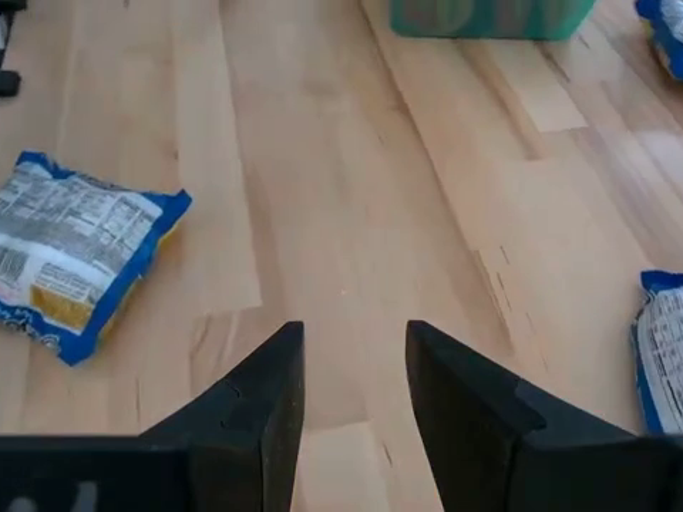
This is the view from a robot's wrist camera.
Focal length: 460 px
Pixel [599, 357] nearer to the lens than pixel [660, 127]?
yes
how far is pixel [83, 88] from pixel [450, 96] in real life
12.0 inches
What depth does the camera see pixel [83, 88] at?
14.6 inches
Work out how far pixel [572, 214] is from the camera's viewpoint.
12.8 inches
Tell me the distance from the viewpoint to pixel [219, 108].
14.4 inches
